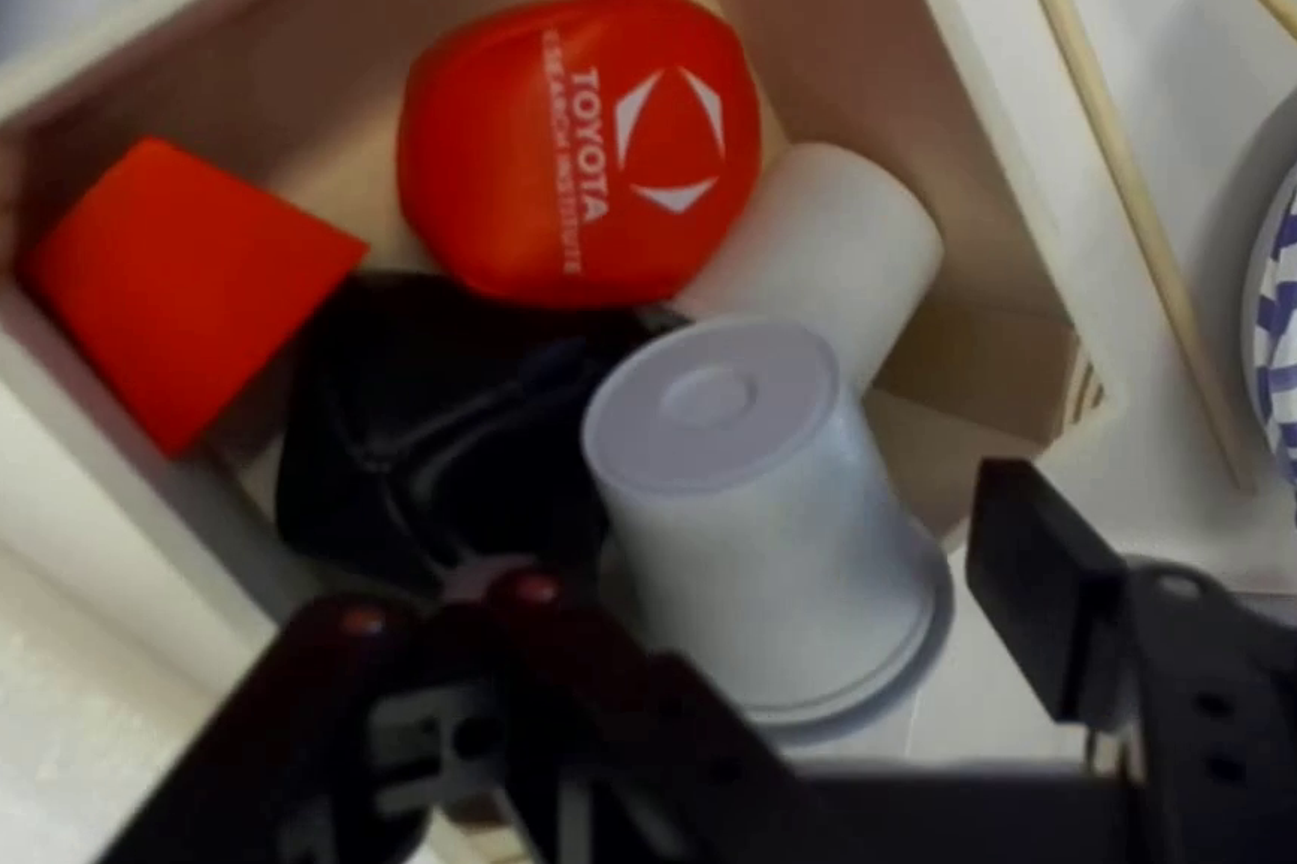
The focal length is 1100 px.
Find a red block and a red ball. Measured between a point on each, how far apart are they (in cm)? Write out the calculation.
Red block: at (189, 292), depth ≈ 14.7 cm
Red ball: at (586, 148), depth ≈ 16.2 cm
Offset across the image ≈ 5.8 cm
Depth offset = 16.2 − 14.7 = 1.5 cm
Straight-line distance = √(offset across the image² + depth offset²) = √(5.8² + 1.5²) = 6.0 cm
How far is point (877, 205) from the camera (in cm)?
18.5
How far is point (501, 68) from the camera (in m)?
0.160
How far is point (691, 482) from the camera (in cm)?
14.4
